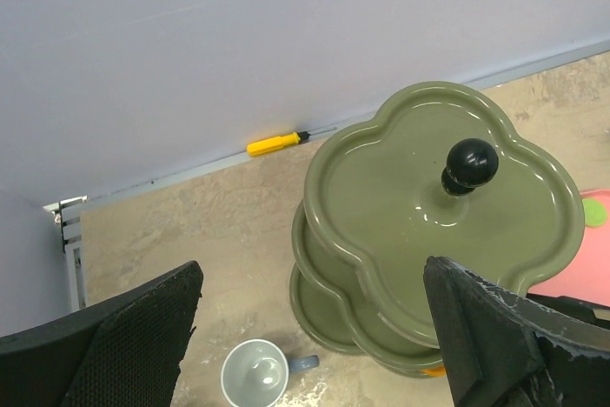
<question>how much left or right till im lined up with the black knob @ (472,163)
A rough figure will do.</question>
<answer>right by 0.09 meters</answer>
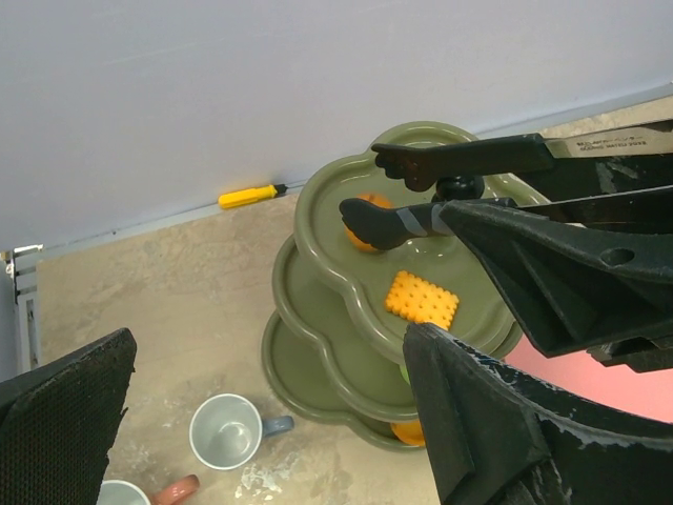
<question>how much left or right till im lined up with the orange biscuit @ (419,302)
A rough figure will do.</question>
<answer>right by 0.09 meters</answer>
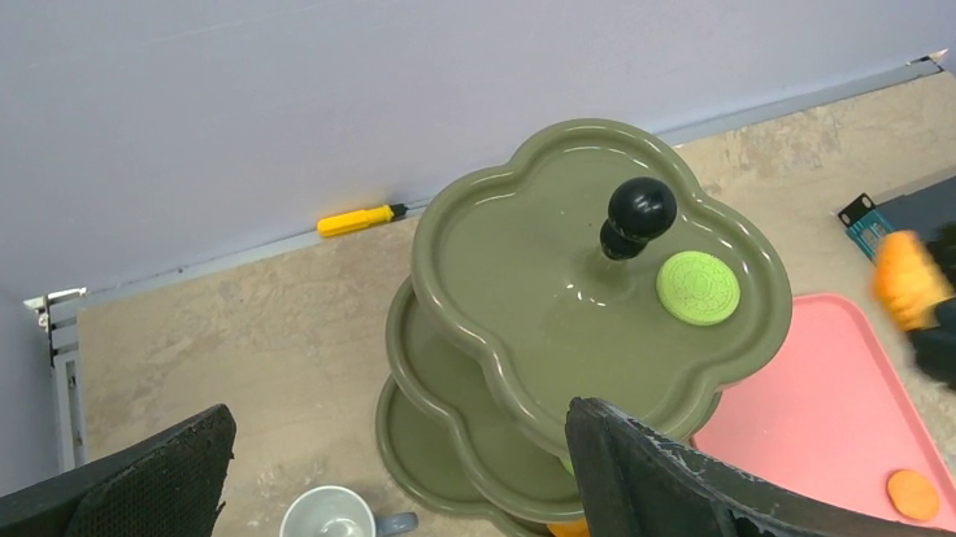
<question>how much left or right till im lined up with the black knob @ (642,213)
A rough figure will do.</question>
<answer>right by 0.10 meters</answer>
